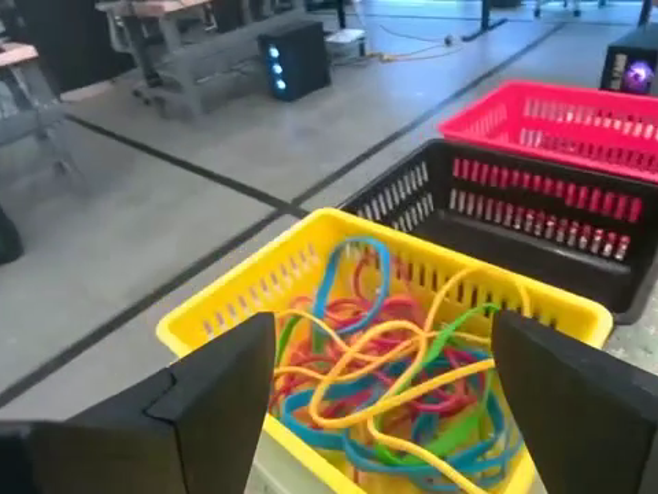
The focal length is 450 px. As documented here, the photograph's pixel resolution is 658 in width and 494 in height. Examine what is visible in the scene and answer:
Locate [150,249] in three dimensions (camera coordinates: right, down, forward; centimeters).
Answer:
(-85.9, 1.1, 217.3)

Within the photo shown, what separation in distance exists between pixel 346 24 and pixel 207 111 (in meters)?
1.957

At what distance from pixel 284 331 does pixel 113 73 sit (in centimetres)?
474.9

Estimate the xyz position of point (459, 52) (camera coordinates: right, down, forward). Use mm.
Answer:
(1132, -1674, 3787)

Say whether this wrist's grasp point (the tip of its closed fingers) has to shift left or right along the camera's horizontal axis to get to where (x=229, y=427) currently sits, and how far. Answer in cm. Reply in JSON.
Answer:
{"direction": "left", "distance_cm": 3.2}

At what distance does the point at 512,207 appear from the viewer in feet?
0.936

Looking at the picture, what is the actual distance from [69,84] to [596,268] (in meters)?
4.736

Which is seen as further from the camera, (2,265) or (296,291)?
(2,265)

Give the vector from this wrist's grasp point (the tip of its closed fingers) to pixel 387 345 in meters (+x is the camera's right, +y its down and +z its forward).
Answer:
(0.012, 0.025, 0.093)

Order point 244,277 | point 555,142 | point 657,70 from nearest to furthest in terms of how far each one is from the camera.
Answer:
point 244,277 → point 555,142 → point 657,70

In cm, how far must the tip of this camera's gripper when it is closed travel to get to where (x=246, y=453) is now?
4.3

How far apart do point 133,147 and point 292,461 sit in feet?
11.356

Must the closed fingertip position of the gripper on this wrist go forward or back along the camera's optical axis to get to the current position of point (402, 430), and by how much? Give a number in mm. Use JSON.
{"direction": "forward", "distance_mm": 70}

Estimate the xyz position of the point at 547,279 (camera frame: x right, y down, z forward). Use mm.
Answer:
(130, 19, 258)

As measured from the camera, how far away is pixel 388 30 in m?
4.446

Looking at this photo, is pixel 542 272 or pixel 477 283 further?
pixel 542 272

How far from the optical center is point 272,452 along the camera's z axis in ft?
0.647

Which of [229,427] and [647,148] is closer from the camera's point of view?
[229,427]

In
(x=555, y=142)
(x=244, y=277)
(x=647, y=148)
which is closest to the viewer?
(x=244, y=277)

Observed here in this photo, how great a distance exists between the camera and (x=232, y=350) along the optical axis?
0.267 feet

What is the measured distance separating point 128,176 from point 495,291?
9.986 ft

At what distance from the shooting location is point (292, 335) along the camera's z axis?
23.0 cm

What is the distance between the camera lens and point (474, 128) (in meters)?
0.338

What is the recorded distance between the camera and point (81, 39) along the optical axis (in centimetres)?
392.2

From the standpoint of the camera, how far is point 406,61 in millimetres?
3827

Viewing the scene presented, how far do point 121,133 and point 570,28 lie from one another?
12.706ft

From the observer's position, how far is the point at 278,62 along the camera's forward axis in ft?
10.917
